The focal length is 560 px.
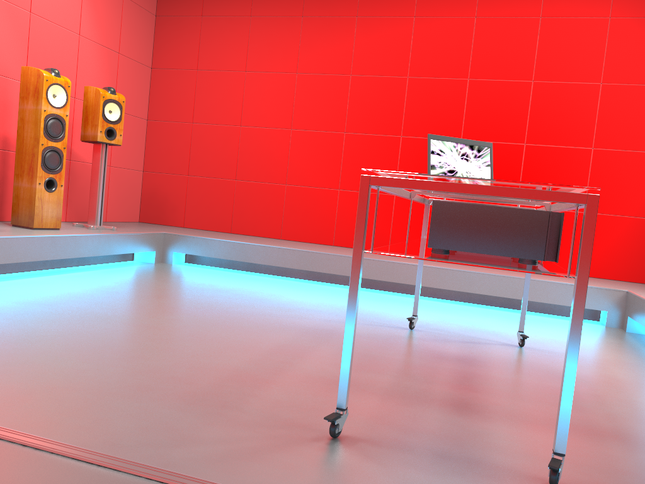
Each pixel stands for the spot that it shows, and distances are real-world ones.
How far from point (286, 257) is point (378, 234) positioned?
99cm

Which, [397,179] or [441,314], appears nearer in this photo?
[397,179]

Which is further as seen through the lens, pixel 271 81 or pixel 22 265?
pixel 271 81

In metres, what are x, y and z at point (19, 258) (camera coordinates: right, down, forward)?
(-1.71, 0.09, 3.15)

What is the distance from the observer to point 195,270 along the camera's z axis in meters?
4.33

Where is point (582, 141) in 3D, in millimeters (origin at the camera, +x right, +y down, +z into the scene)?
(2029, -785, 4363)

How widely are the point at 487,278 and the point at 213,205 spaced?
2.67 m

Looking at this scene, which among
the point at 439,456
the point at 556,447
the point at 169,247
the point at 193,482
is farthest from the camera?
the point at 169,247

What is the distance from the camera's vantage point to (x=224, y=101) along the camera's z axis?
5214 millimetres

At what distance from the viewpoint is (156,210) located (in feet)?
17.9

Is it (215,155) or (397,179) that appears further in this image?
(215,155)

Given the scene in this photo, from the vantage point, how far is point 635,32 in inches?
167

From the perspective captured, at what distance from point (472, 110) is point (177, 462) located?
13.2ft

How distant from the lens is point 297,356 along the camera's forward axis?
217cm

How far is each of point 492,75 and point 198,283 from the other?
2867 mm

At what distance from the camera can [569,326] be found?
50.6 inches

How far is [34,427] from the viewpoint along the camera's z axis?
1316 millimetres

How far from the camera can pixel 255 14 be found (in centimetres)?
510

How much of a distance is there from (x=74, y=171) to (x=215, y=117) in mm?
1354

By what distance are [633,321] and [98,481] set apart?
3.61 metres

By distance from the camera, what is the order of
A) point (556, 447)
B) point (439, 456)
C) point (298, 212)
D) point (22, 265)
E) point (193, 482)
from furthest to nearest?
point (298, 212)
point (22, 265)
point (439, 456)
point (556, 447)
point (193, 482)

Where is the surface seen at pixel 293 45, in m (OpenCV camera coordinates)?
(-0.26, -1.76, 5.01)

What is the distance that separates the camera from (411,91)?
4.72 meters
